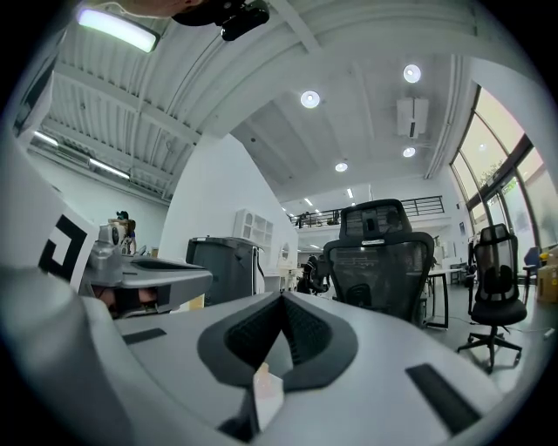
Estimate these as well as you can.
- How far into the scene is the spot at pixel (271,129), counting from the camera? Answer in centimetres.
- 420.7 centimetres
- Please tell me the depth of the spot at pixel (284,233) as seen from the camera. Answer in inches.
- 162.7 inches
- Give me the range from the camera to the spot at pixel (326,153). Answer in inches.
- 191.5 inches
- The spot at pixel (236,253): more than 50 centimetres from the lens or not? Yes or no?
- yes
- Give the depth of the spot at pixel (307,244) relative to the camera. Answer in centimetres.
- 634.4 centimetres
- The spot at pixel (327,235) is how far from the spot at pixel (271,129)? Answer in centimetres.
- 501.8 centimetres
